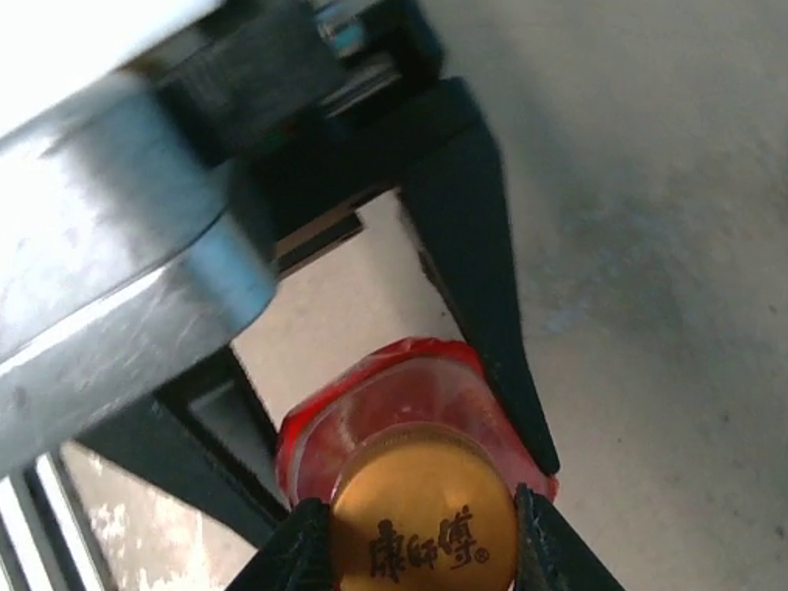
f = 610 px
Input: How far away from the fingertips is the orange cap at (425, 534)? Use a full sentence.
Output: Measured from the fingertips, the orange cap at (425, 534) is 0.005 metres away.
